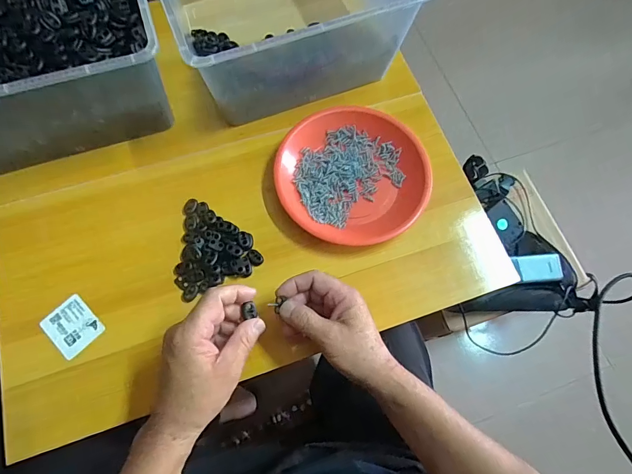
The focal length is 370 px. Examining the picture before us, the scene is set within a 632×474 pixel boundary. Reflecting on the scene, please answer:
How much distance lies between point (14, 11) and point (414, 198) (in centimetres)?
53.8

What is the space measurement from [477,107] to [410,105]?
3.357 ft

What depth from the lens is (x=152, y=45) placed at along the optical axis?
1.262 feet

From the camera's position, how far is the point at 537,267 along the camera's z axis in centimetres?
69.9

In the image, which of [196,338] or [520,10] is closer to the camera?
[196,338]

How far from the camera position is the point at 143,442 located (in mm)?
308

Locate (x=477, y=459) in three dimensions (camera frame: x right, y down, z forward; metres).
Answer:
(0.147, 0.203, 0.340)

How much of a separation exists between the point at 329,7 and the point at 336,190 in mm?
330

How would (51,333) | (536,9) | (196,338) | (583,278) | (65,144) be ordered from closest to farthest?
(196,338), (51,333), (65,144), (583,278), (536,9)

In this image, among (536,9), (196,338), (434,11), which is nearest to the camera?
(196,338)

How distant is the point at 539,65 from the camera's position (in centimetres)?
124.4

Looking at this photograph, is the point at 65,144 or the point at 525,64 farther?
the point at 525,64

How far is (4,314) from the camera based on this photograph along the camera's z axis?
0.425 m

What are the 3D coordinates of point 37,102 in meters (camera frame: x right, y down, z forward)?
(-0.314, -0.152, 0.421)

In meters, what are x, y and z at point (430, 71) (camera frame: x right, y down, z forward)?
(0.400, -0.579, 1.305)

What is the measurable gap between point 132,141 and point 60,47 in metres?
0.128

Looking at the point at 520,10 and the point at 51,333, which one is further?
the point at 520,10

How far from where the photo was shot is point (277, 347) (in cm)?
42.0

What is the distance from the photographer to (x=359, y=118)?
1.685 feet

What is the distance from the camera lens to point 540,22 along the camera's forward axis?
4.040 feet

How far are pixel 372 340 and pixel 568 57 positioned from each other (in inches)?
51.77

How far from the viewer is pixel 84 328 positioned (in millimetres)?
426

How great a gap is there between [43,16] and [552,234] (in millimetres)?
915
